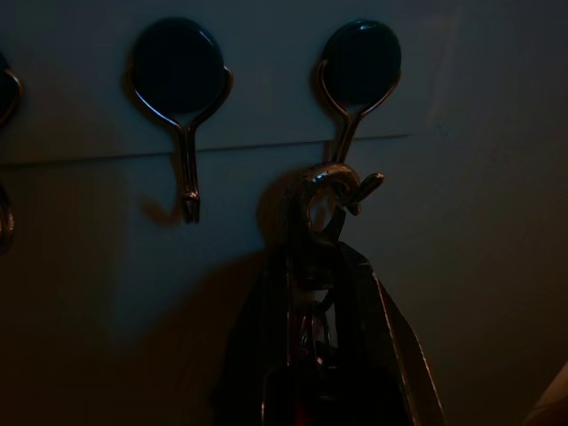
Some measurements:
Query: Check whether the distance from the camera to pixel <216, 163> is below 200 millimetres.
Result: Yes
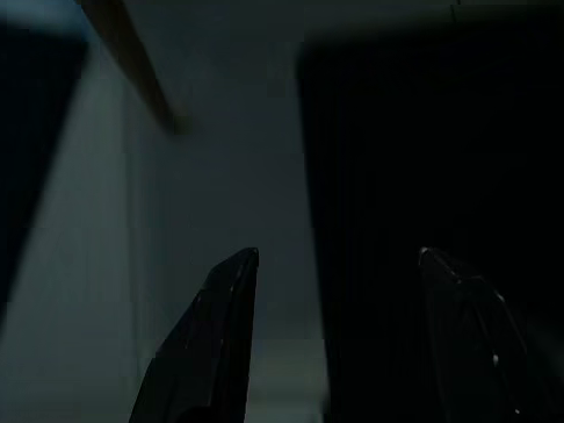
Query: Check whether the distance from the camera to pixel <467, 337> is below 50 millimetres.
Result: No
